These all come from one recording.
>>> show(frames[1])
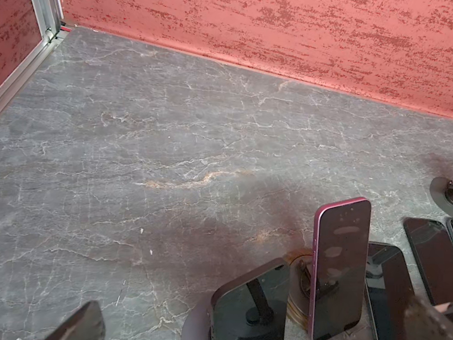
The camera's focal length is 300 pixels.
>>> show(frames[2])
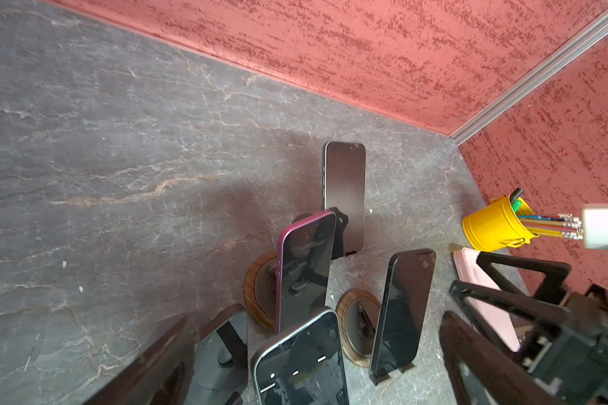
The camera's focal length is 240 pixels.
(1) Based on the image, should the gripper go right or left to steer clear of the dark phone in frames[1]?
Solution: left
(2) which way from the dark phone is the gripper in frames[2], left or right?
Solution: left
